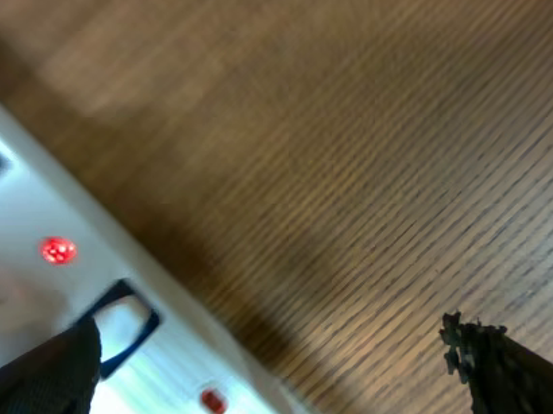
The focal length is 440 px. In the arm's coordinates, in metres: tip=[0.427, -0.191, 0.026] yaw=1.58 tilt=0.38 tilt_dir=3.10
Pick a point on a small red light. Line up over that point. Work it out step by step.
Small red light: at (215, 403)
Spot straight below the gripper: (281, 300)
Error right in the image ≈ -0.017 m
Error up in the image ≈ -0.021 m
Image right, in the arm's axes = (cos(yaw), sin(yaw)) = (cos(1.58), sin(1.58)) = (-0.009, 1.000)
Image up, in the arm's axes = (-sin(yaw), cos(yaw)) = (-1.000, -0.009)
Move = error right × image right + error up × image up = -0.017 × (-0.009, 1.000) + (-0.021) × (-1.000, -0.009) = (0.021, -0.017) m
New position = tip + move = (0.427, -0.191) + (0.021, -0.017) = (0.448, -0.208) m
Length of the move = √(0.021² + (-0.017)²) = 0.027 m
Already lined up (within 0.02 m)? 0.027 ≥ 0.02, so no
